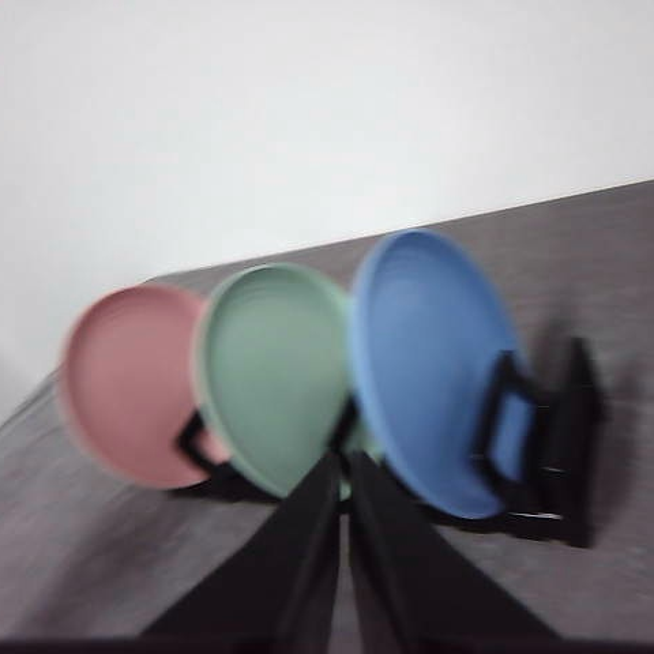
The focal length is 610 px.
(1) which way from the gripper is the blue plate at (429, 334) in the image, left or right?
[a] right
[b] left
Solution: a
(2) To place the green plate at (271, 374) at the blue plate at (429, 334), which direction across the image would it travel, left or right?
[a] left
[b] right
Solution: b
